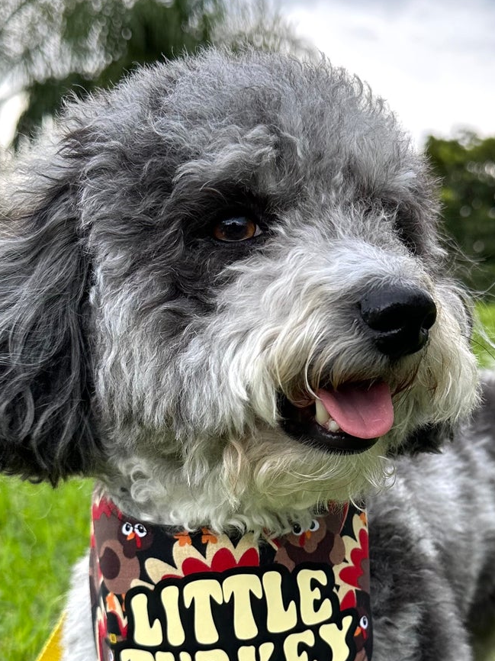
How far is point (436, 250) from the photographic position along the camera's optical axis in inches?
84.9

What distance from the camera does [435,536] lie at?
7.27 feet

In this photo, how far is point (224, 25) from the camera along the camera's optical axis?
14.7m

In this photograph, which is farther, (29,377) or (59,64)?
(59,64)

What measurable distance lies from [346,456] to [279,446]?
4.5 inches

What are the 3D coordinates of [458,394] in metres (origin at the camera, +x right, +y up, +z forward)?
(0.38, -0.11, 1.76)

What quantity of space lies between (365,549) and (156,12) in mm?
13267

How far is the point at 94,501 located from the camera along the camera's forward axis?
2.15 meters

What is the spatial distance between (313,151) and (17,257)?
23.8 inches

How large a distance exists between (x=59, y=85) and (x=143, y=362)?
12.0m

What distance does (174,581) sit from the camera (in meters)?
1.94

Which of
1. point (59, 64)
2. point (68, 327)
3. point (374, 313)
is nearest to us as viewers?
point (374, 313)

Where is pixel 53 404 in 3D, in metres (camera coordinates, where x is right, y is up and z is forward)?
(-0.35, -0.14, 1.85)

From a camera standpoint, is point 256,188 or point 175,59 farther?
point 175,59

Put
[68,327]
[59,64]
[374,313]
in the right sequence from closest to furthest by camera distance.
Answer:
[374,313] → [68,327] → [59,64]

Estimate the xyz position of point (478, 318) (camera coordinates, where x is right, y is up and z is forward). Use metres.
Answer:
(0.56, 0.03, 2.38)

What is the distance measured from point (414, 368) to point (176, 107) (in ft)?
2.16

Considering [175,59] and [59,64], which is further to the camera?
[59,64]

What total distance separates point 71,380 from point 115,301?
18 centimetres

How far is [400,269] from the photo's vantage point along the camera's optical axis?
1.68 meters

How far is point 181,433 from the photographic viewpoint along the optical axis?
1733mm

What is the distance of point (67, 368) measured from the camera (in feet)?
6.12

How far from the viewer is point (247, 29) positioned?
1278 centimetres
